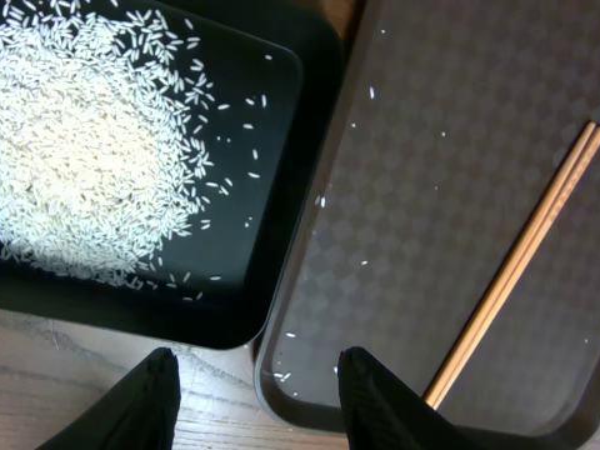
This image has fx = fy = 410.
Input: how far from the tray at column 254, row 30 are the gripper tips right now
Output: The gap is 19.7 centimetres.
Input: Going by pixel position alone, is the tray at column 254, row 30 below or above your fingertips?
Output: In the image, the tray at column 254, row 30 is above the fingertips.
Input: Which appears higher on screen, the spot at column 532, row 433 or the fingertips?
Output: The fingertips are higher in the picture.
